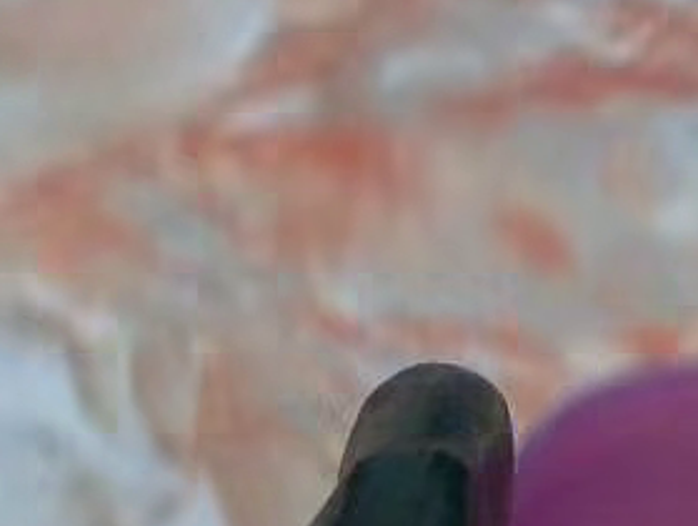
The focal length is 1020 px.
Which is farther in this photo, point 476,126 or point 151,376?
point 476,126

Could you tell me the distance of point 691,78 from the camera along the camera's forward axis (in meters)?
0.348

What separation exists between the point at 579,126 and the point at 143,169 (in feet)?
0.436

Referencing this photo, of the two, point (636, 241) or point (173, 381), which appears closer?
point (173, 381)

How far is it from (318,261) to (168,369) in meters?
0.050

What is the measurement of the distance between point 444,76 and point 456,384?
248 mm

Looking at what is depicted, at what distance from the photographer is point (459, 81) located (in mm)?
330

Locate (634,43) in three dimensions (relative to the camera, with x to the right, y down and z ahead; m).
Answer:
(0.101, -0.078, 0.359)

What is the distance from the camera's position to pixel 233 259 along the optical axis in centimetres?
26.6

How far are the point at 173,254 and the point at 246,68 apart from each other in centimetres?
8.1

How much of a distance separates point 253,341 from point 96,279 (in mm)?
41

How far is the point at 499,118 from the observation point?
0.319 m

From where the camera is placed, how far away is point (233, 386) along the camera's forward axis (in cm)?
23.7

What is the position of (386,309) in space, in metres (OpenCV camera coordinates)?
(0.010, 0.012, 0.259)

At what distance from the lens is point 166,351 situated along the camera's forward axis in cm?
24.3

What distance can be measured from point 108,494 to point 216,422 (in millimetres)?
28

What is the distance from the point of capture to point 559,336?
258 mm

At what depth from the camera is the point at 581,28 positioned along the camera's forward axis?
361 millimetres

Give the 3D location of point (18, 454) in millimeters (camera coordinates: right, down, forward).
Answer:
(-68, 41, 221)

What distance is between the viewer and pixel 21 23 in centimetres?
32.4
